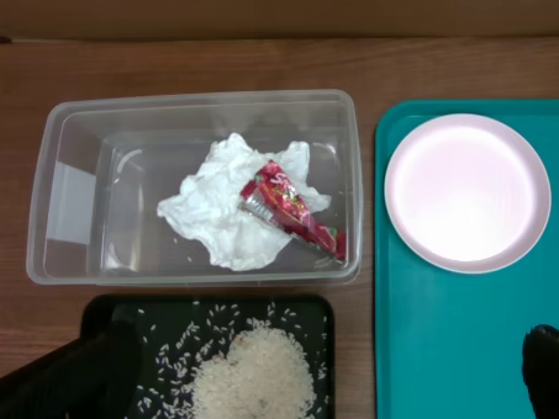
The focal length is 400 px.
Which horizontal direction does the red wrapper take toward the large white plate located at (469, 200) in this image, right or left? right
When the teal tray located at (454, 319) is moved to the red wrapper, does it go right or left in the photo? left
Is the large white plate located at (469, 200) too wide to fit in the gripper, which opens to 10 cm? yes
quick one: in the image, would the large white plate located at (469, 200) go down or up to get to the teal tray located at (454, 319)? down
vertically in the picture, does the red wrapper go down or up to reach the teal tray located at (454, 319)? down
